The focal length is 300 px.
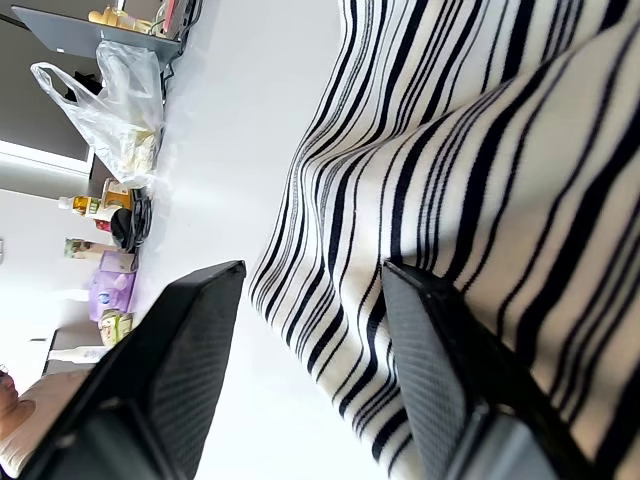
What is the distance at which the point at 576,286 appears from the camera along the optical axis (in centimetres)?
7.0

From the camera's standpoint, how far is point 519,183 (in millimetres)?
77

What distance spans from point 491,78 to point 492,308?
6.9 cm

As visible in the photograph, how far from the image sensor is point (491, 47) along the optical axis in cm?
9.3

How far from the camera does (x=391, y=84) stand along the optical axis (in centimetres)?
12.7

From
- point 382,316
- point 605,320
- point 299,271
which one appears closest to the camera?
point 605,320

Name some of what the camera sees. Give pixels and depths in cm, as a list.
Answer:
- plastic bag [110, 110]: 58.1 cm
- laptop [89, 29]: 53.1 cm

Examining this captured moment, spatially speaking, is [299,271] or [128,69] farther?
[128,69]

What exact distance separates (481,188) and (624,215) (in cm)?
3.0

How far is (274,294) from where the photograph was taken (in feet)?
0.521

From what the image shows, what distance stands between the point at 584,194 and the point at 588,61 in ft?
0.106

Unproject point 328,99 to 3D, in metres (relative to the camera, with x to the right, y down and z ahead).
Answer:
(0.004, -0.083, 0.161)

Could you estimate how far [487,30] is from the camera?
9.5 centimetres

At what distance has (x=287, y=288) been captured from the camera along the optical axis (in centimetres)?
15.1

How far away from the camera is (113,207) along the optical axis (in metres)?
0.773

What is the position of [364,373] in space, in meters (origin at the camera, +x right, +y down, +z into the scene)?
(0.016, 0.042, 0.107)

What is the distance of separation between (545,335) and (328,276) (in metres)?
0.074

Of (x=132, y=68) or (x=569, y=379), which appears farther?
(x=132, y=68)
